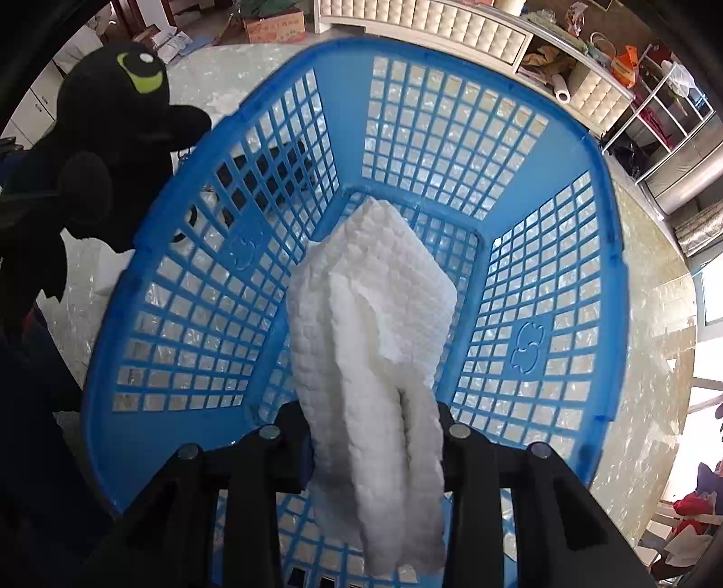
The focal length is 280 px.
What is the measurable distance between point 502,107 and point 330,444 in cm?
19.7

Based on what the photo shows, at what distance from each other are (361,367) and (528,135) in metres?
0.174

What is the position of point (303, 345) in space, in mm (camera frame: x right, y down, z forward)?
(-19, 17, 89)

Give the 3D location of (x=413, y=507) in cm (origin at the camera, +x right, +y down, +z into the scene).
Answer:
(1.5, 6.1, 6.1)

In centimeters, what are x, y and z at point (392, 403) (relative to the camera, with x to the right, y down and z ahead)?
(1.0, 3.4, 8.1)

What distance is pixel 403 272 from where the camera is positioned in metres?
0.107

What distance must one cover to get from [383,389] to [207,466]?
6.1 cm

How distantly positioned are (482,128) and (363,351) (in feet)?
0.535

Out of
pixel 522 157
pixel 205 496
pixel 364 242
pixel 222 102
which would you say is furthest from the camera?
pixel 222 102

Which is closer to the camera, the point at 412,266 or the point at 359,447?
the point at 359,447

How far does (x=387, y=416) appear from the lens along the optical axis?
77 millimetres

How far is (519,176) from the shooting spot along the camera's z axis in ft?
0.538

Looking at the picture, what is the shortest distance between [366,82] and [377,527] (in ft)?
0.704

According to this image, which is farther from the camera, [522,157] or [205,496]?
[522,157]

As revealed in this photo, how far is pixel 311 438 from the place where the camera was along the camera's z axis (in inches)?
3.22

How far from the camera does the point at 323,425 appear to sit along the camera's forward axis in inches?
3.21

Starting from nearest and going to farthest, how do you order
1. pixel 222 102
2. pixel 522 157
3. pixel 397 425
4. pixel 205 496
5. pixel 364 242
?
pixel 205 496 < pixel 397 425 < pixel 364 242 < pixel 522 157 < pixel 222 102

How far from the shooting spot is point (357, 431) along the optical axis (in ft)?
0.237

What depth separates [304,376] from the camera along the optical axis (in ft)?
0.284

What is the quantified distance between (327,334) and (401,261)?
0.133 feet

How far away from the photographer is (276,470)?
0.215 ft

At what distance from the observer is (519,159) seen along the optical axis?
0.503 ft

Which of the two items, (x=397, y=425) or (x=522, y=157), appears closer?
(x=397, y=425)
